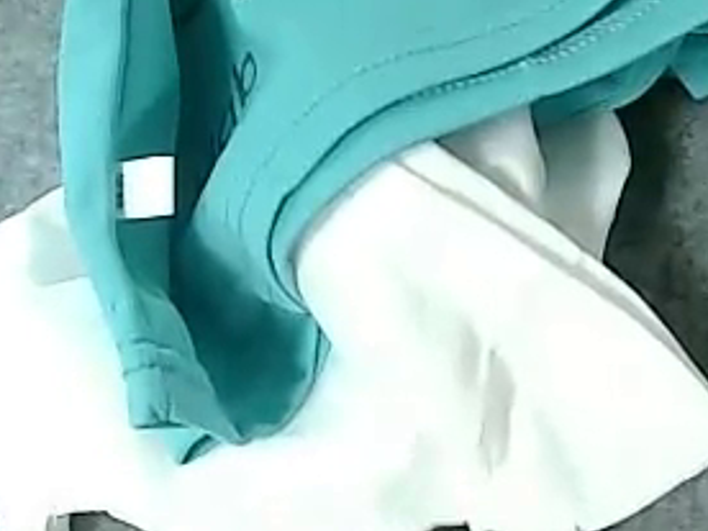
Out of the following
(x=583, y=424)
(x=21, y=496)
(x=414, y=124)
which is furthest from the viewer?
(x=21, y=496)

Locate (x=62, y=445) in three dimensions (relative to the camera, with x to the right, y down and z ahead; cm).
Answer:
(-7.7, 4.8, 32.1)

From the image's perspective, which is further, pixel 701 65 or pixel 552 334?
pixel 701 65

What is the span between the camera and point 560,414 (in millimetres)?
271

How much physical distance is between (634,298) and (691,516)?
6.3cm

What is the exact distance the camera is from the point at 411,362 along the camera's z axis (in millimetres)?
259

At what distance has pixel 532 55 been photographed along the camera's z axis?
247mm

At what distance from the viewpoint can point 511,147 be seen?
0.254 metres

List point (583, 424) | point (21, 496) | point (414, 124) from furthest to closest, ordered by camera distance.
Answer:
1. point (21, 496)
2. point (583, 424)
3. point (414, 124)

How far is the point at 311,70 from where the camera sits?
0.255 m

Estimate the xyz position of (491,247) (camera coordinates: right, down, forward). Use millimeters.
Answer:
(29, -4, 250)

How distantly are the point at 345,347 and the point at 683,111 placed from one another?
122mm

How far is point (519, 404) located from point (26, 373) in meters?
0.139

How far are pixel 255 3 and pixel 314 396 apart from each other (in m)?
0.094

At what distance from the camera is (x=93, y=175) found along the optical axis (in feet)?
0.906

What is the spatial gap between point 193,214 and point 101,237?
0.098ft

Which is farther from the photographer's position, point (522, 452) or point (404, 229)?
point (522, 452)

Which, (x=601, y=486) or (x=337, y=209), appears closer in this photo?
(x=337, y=209)

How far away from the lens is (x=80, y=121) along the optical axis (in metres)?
0.283

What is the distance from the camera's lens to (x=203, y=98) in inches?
12.80

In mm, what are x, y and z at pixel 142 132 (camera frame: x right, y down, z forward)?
(-50, -31, 293)

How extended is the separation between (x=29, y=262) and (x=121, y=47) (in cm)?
8.0

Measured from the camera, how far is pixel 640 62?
26.8cm
